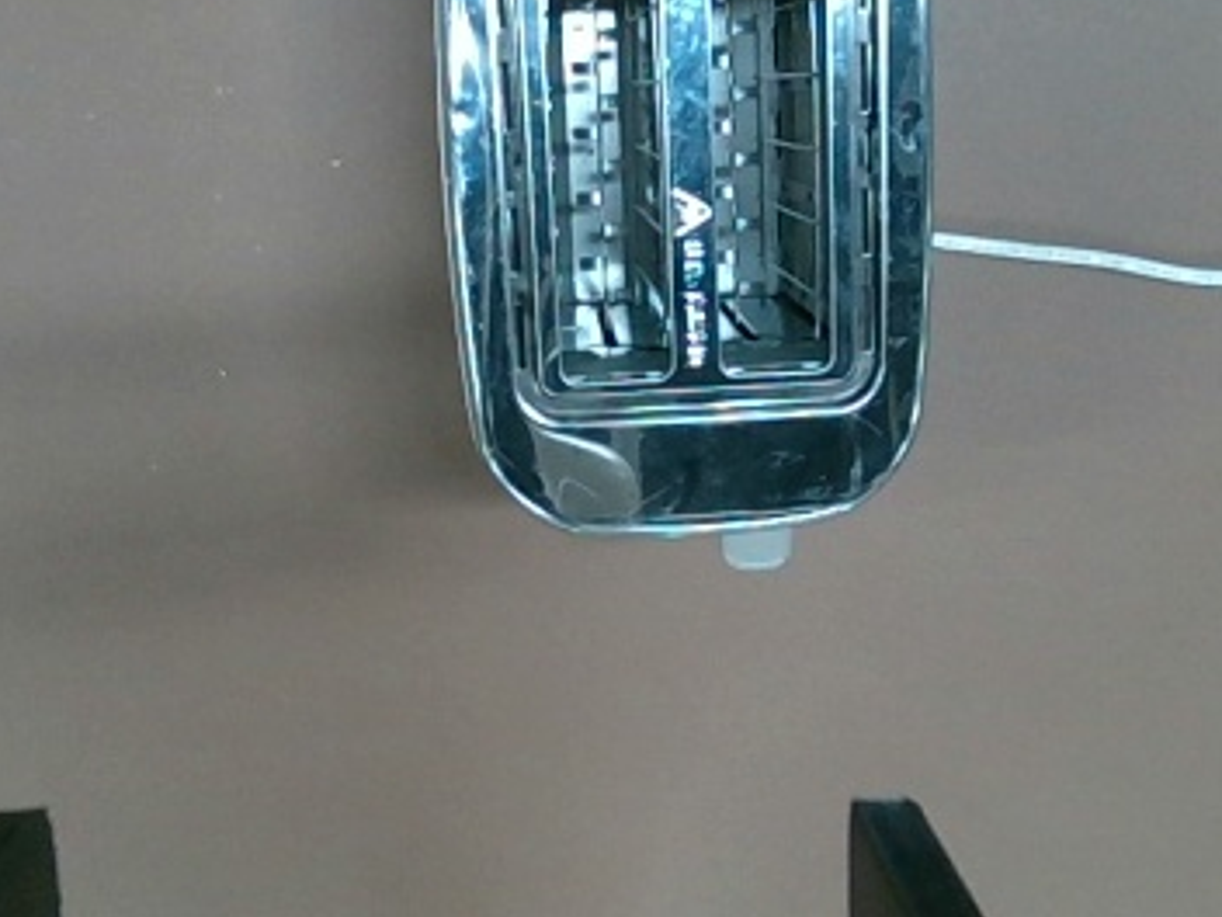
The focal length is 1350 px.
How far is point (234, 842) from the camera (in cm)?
66.0
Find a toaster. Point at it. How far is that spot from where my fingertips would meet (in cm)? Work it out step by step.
Where the fingertips would meet: pixel (454, 828), depth ≈ 16.4 cm
Toaster: pixel (682, 133), depth ≈ 42.4 cm
Ahead = object depth − fingertip depth = 42.4 − 16.4 = 26.0 cm
Right of the fingertips ≈ 5.5 cm
Down from the fingertips ≈ -12.4 cm
Straight-line distance = √(ahead² + right² + down²) = √(26.0² + 5.5² + (-12.4)²) = 29.3 cm
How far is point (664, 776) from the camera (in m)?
0.66
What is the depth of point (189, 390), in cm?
62.0
